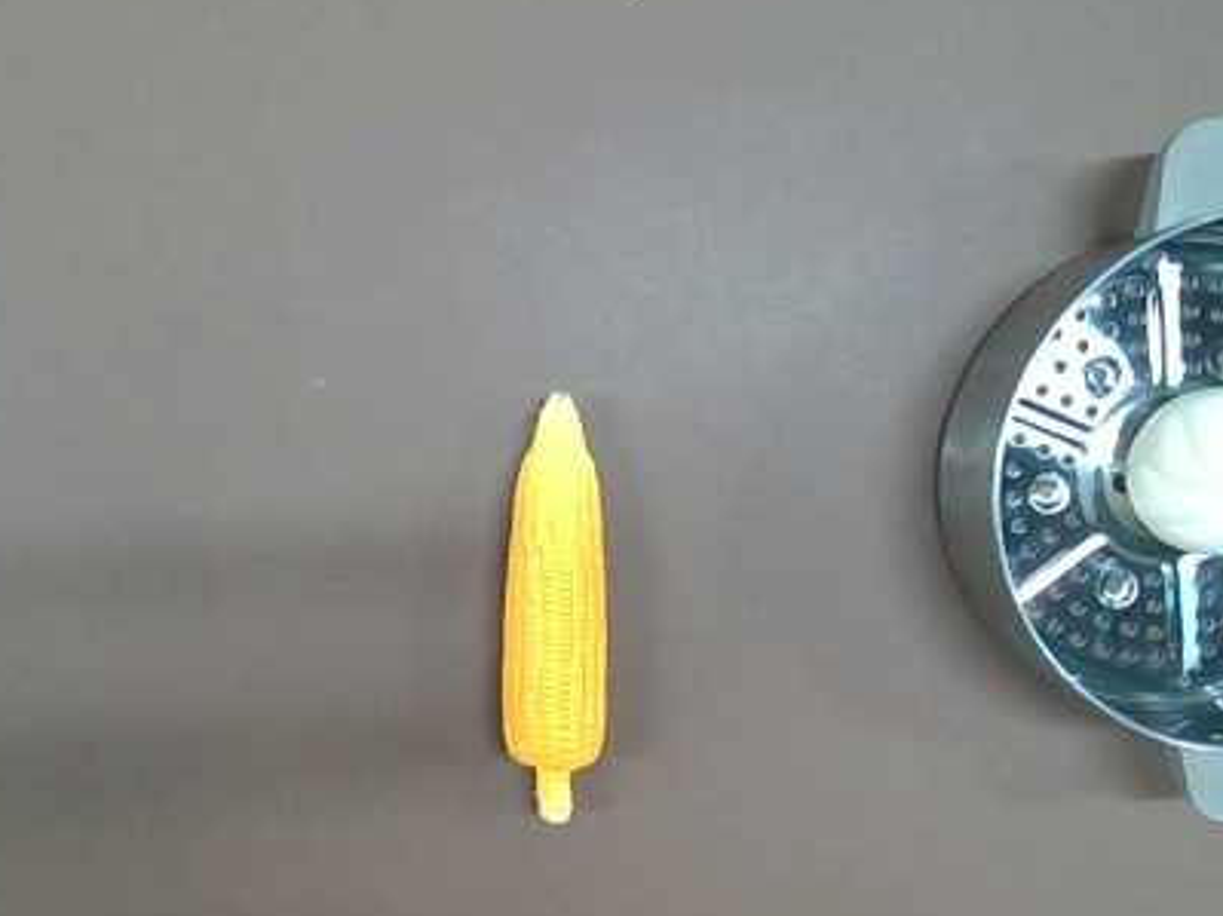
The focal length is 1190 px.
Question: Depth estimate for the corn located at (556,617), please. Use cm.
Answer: 54.5 cm

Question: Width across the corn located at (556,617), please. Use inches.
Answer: 2.0 in

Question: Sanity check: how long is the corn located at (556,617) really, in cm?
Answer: 20.6 cm

